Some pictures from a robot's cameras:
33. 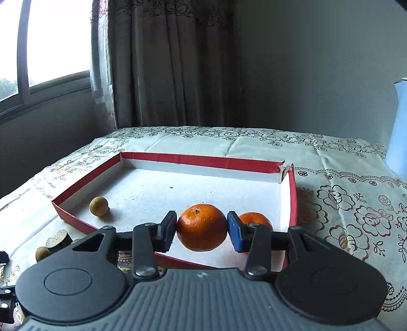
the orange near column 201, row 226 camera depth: 12 cm.
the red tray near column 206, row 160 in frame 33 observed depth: 31 cm.
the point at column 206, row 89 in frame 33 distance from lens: 104 cm.
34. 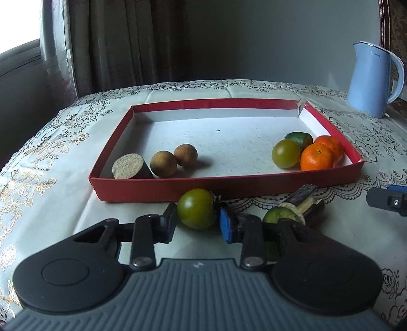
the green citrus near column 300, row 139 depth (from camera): 22 cm.
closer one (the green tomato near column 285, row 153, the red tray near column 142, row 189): The red tray.
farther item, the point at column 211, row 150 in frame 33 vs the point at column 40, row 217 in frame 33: The point at column 211, row 150 in frame 33.
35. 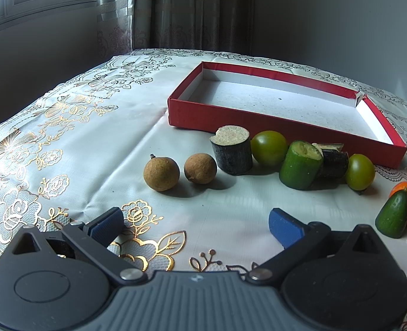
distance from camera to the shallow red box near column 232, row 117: 22 cm.
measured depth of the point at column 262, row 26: 110 cm.
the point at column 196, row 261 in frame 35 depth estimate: 12 cm.
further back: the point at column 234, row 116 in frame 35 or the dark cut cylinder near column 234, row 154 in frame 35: The point at column 234, row 116 in frame 35.
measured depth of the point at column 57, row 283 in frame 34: 4 cm.
